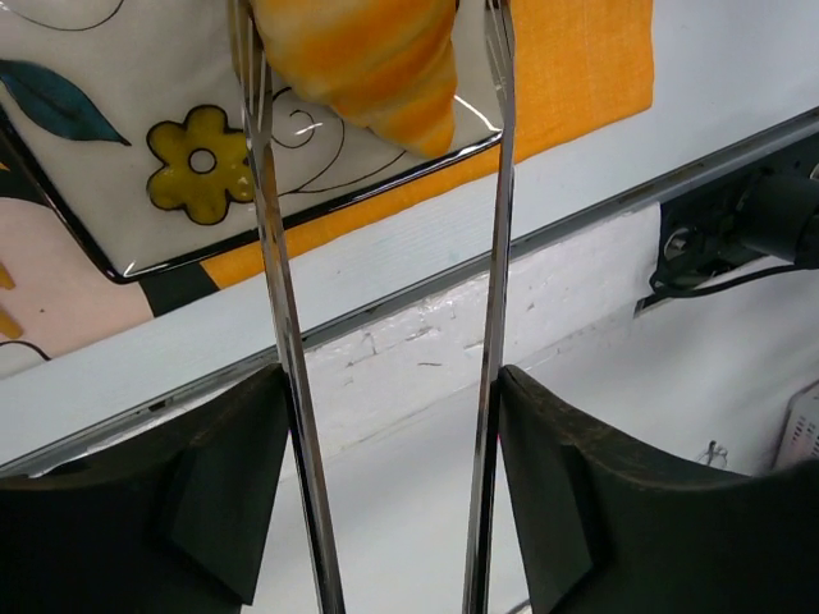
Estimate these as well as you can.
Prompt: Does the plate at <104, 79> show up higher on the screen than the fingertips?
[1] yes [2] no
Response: 1

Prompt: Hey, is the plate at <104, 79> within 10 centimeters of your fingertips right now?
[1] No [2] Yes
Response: 1

